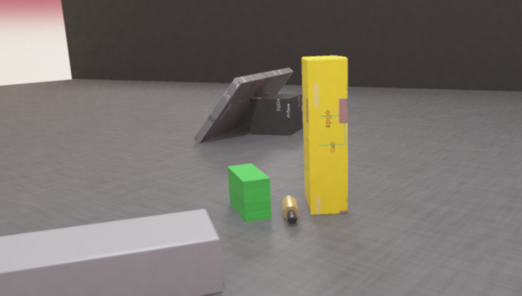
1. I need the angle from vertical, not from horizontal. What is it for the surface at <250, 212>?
approx. 0 deg
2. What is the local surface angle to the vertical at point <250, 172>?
approx. 90 deg
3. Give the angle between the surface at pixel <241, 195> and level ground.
approx. 90 deg
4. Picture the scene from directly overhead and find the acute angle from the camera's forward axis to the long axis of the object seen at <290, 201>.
approx. 0 deg
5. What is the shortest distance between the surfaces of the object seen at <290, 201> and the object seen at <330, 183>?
approx. 0.008m
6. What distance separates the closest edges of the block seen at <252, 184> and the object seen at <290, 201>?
approx. 0.007m
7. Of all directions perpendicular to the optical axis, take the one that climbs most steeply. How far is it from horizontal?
approx. 77 deg
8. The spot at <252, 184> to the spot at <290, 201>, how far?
approx. 0.027m
